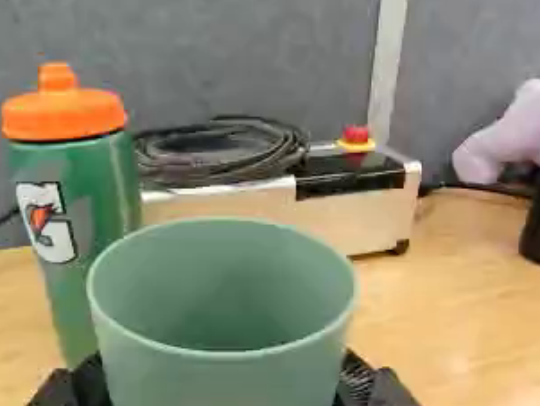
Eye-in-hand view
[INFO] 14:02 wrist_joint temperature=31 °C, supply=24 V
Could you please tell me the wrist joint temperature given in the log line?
The wrist joint temperature is 31 °C.
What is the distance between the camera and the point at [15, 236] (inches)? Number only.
21
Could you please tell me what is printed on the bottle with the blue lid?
The bottle's lid is actually orange, and a large letter G with a lightning bolt is printed on the bottle.
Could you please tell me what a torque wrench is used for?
A torque wrench is used to tighten a nut or bolt to a specific torque.
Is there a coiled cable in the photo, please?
Yes, a dark cable is coiled up on top of the metal box.
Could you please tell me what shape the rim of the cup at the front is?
Round, like a circle.
